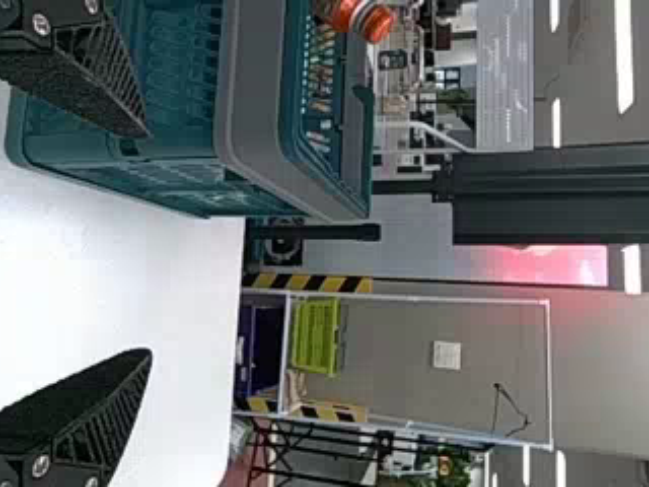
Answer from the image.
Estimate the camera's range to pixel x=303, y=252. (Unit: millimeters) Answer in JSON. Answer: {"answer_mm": 2392}
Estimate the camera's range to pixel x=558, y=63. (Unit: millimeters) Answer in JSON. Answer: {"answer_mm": 5519}
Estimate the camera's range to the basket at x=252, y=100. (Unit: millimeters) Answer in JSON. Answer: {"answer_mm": 293}
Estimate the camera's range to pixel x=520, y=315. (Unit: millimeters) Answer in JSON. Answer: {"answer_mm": 2039}
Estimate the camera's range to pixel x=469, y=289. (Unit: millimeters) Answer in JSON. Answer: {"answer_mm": 2148}
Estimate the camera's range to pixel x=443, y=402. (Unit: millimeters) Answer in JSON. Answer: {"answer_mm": 2074}
